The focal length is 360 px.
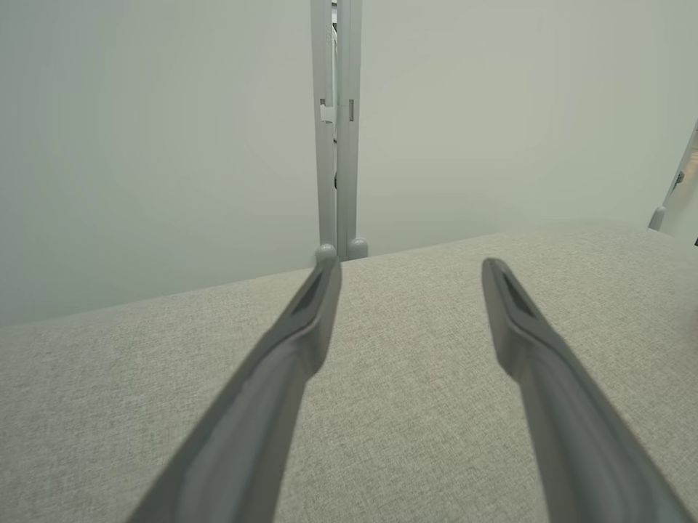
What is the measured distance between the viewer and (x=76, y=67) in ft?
1.472

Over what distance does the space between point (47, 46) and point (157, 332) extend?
1.286 feet

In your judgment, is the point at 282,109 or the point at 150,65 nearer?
the point at 150,65

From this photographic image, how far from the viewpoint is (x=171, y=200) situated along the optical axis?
559 mm

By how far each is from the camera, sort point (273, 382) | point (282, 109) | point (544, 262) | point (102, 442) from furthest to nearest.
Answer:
point (282, 109) > point (544, 262) > point (102, 442) > point (273, 382)

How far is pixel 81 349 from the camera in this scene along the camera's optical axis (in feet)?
0.914

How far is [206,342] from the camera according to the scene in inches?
10.99

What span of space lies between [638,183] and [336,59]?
0.861 metres

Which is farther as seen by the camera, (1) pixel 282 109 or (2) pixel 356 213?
(2) pixel 356 213

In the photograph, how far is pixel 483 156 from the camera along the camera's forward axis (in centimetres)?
70.0

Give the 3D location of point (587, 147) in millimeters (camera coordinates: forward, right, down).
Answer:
(755, 560, -271)

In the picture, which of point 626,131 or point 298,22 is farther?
point 626,131

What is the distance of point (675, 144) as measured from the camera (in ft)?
2.669

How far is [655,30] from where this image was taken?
650 millimetres

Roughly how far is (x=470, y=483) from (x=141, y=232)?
559mm

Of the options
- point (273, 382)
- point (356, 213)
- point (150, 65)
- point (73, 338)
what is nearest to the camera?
point (273, 382)

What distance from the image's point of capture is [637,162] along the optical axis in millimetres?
812

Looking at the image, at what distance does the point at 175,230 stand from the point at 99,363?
0.352 meters

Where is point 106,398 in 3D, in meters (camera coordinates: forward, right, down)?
(0.234, -0.147, 0.084)

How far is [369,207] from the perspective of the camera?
682 millimetres

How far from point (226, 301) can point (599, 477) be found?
0.316m

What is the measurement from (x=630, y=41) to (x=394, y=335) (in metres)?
0.859

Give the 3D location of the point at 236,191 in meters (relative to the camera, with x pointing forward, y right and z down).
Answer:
(0.584, -0.174, -0.112)
